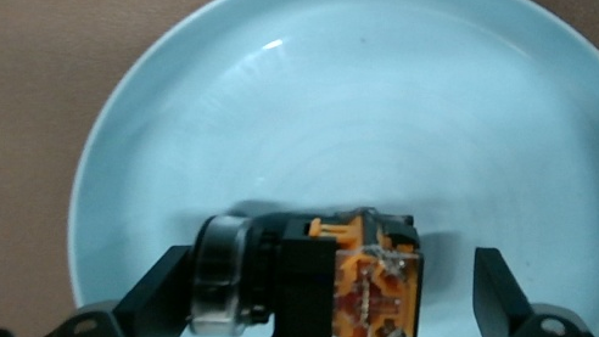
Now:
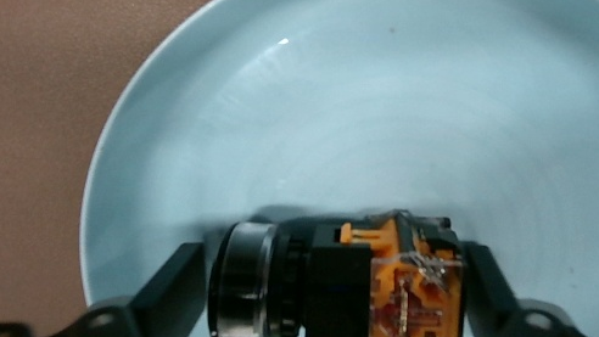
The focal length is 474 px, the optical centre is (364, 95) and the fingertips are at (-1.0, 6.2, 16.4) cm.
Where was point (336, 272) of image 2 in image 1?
[304, 262]
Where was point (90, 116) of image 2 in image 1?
[80, 116]
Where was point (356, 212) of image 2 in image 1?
[327, 208]
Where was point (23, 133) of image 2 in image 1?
[15, 131]
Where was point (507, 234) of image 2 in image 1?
[468, 230]
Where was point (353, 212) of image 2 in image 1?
[324, 208]
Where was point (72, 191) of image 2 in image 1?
[61, 187]
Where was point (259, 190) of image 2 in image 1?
[239, 187]
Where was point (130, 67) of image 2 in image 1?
[119, 71]
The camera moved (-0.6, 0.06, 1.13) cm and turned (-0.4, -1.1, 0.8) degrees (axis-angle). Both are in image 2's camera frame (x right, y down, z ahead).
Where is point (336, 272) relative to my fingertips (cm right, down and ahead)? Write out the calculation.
Same point in image 1: (304, 262)
Lens distortion: small
With the camera's turn undone = (304, 262) rotated by (0.4, 1.1, -0.8) degrees = (316, 259)
Parallax in x = 316 − 336 = -20 px
Pixels from centre = 316 − 364 = -48 px
Depth = (focal length × move right − pixels from centre × move ahead) ÷ parallax = (474 × (-0.6) − (-48) × 1.13) ÷ (-20) = (-284.4 − (-54.24)) ÷ (-20) = -230.16 ÷ (-20) = 11.5 cm
Right of the camera = (x − centre x) × depth ÷ focal length = (336 − 364) × 11.5 ÷ 474 = -0.7 cm
Down from the camera = (y − centre y) × depth ÷ focal length = (272 − 95) × 11.5 ÷ 474 = 4.3 cm
Offset = (right, down, depth) − fingertips = (-0.7, 4.3, 11.5) − (-1.0, 6.2, 16.4) = (0.3, -1.9, -4.9) cm
Between the fingers? no
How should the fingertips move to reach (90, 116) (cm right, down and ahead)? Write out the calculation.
Same point in image 1: (80, 116)
Lens distortion: small
With the camera's turn undone = (80, 116) rotated by (0.4, 1.1, -0.8) degrees = (93, 116)
Parallax in x = 93 − 90 = 3 px, too small to triangulate
Estimated depth ≈ 15.0 cm
Right of the camera = (x − centre x) × depth ÷ focal length = (90 − 364) × 15.0 ÷ 474 = -8.7 cm
Down from the camera = (y − centre y) × depth ÷ focal length = (116 − 95) × 15.0 ÷ 474 = 0.7 cm
Offset = (right, down, depth) − fingertips = (-8.7, 0.7, 15.0) − (-1.0, 6.2, 16.4) = (-7.7, -5.5, -1.4) cm
Between the fingers? no
